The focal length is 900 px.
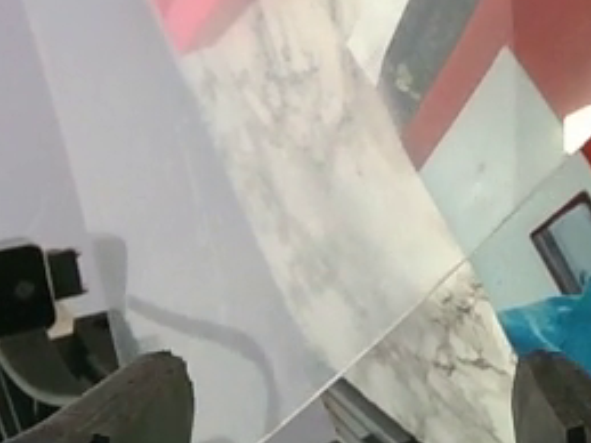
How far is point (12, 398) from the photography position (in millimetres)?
373

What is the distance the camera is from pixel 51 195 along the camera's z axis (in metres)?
0.800

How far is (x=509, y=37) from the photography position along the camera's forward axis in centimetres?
15.8

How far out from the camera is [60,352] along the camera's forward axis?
0.380 meters

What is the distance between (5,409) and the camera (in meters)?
0.373

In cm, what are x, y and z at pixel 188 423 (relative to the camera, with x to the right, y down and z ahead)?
(-1.7, 3.3, 14.6)

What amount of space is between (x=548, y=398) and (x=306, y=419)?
74.1 cm

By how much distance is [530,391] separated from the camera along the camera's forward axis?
12.8 centimetres

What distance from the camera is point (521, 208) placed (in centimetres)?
18.4

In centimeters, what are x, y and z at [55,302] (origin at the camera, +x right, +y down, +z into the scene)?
(-11.0, 3.8, 42.8)

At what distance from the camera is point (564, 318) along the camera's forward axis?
0.186m

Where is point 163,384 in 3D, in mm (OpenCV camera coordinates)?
(-18, 23, 129)

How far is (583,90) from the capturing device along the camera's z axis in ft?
0.461
